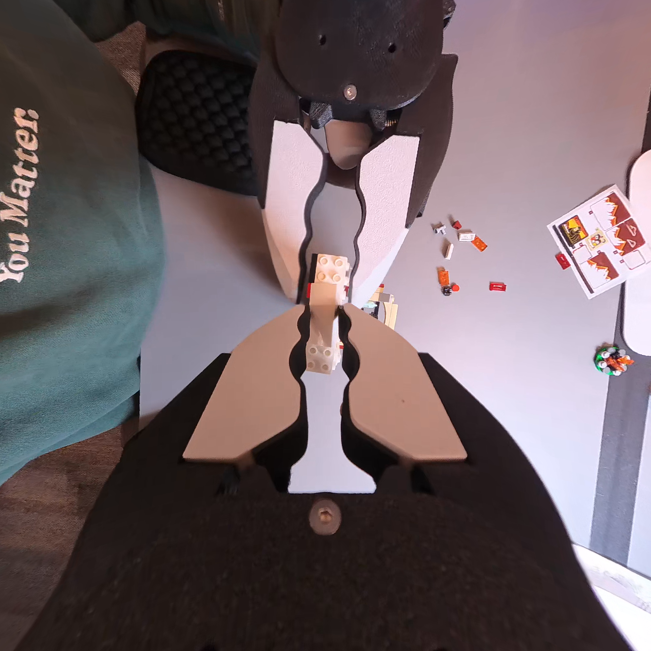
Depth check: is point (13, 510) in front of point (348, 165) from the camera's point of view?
no
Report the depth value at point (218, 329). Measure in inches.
About 13.1in.
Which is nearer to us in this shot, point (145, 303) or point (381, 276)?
Point (381, 276) is closer to the camera.
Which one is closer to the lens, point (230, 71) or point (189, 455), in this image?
Point (189, 455) is the nearer one.
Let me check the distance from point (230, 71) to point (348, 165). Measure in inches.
approx 9.9in
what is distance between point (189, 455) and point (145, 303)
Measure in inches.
roughly 11.9in
